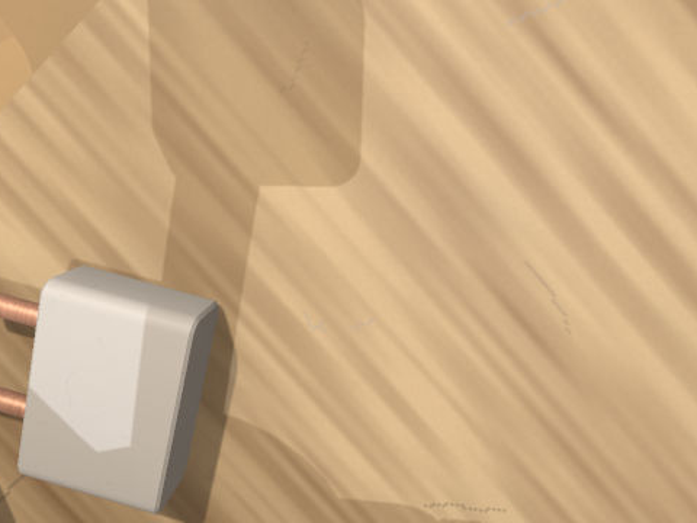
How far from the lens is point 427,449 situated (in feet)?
0.377

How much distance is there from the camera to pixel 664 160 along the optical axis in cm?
10.1

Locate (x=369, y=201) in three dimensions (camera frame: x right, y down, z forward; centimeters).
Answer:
(0.4, -1.1, 10.6)

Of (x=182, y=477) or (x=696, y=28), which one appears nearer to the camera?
(x=696, y=28)

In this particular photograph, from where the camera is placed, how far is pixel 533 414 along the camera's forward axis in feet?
0.366

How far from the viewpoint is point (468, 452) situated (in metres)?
0.114

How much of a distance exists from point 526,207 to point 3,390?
10.4cm

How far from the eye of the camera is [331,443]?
11.6 cm

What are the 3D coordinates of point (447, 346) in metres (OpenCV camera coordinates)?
(0.018, 0.016, 0.110)

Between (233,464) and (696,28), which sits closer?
(696,28)

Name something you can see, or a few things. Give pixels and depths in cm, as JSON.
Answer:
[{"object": "charger", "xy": [105, 382], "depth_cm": 10.1}]

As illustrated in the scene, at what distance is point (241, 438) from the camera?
0.386ft

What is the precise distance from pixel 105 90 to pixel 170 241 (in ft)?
0.098

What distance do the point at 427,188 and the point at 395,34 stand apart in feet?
0.087

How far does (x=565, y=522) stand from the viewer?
11.5 centimetres

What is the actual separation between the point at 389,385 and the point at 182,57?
0.234 feet

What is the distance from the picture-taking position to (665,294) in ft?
0.345
